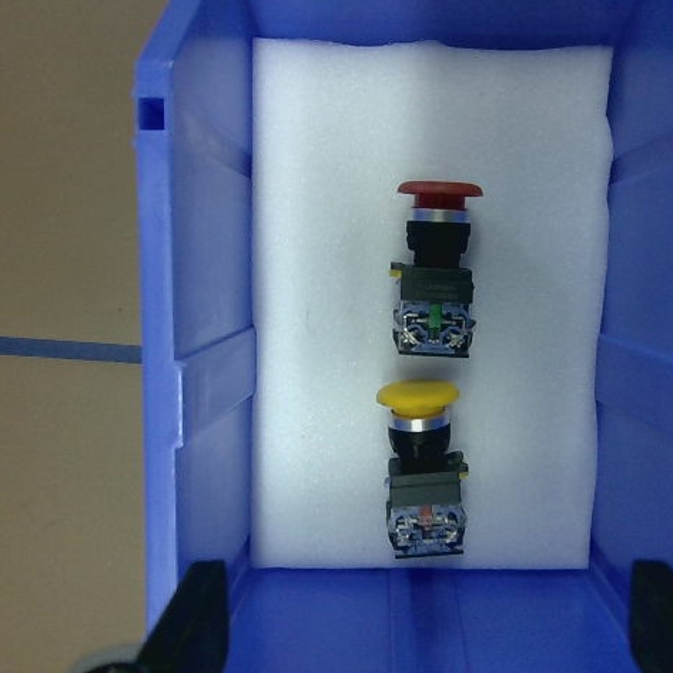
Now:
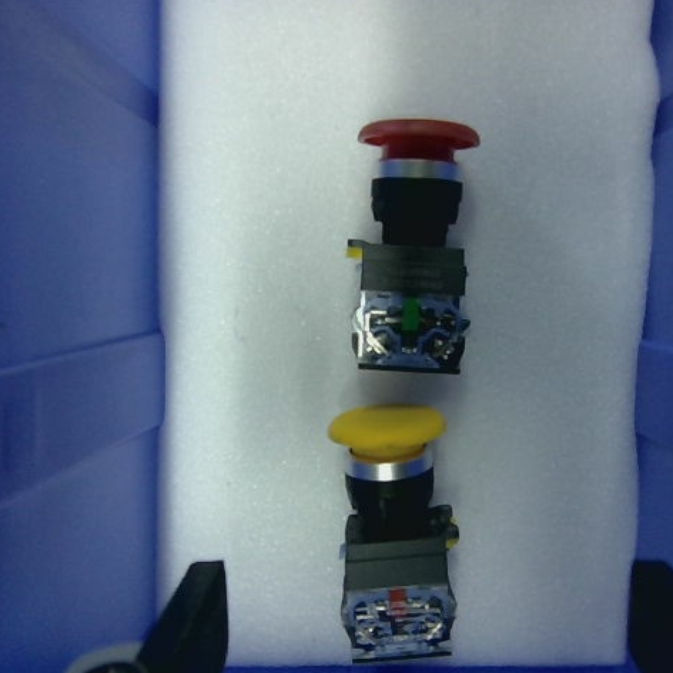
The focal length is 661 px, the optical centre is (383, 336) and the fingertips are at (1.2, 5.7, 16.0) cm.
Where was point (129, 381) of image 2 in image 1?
[239, 362]
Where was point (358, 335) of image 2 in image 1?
[398, 331]
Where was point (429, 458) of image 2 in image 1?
[447, 417]
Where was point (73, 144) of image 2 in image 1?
[213, 204]
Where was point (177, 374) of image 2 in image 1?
[266, 357]
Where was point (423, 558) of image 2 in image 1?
[443, 485]
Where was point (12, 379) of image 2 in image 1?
[194, 362]
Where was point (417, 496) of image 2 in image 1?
[439, 443]
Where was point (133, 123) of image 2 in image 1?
[238, 180]
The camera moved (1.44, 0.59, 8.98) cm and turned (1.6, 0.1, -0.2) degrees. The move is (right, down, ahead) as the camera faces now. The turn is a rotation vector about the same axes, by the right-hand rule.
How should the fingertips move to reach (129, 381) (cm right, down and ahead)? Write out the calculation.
Match in image 1: (239, 362)
Lens distortion: small
Corrected for the turn = (239, 362) rotated by (-1.6, -0.1, 0.2) degrees = (237, 380)
Disparity in x = 237 - 129 = 108 px
Pixels from centre = 237 - 383 = -146 px
Depth = (focal length * move right - pixels from centre * move ahead) / disparity = (661 * 1.44 - (-146) * 8.98) / 108 = (951.84 - (-1311.08)) / 108 = 2262.92 / 108 = 21.0 cm
Right of the camera = (x - centre x) * depth / focal length = (129 - 383) * 21.0 / 661 = -8.1 cm
Down from the camera = (y - centre y) * depth / focal length = (381 - 336) * 21.0 / 661 = 1.4 cm
From the fingertips = (right, down, depth) - fingertips = (-8.1, 1.4, 21.0) - (1.2, 5.7, 16.0) = (-9.3, -4.3, 5.0) cm
If I closed now, would that point be between the fingertips? no
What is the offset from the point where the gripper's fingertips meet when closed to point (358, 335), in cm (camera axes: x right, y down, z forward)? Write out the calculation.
Match in image 1: (398, 331)
Lens distortion: small
Corrected for the turn = (398, 331) rotated by (-1.6, -0.1, 0.2) degrees = (397, 350)
Disparity in x = 397 - 358 = 39 px
Pixels from centre = 397 - 383 = 14 px
Depth = (focal length * move right - pixels from centre * move ahead) / disparity = (661 * 1.44 - 14 * 8.98) / 39 = (951.84 - 125.72) / 39 = 826.12 / 39 = 21.2 cm
Right of the camera = (x - centre x) * depth / focal length = (358 - 383) * 21.2 / 661 = -0.8 cm
Down from the camera = (y - centre y) * depth / focal length = (335 - 336) * 21.2 / 661 = 0.0 cm
From the fingertips = (right, down, depth) - fingertips = (-0.8, 0.0, 21.2) - (1.2, 5.7, 16.0) = (-2.0, -5.7, 5.2) cm
If I closed now, would that point be between the fingertips? no
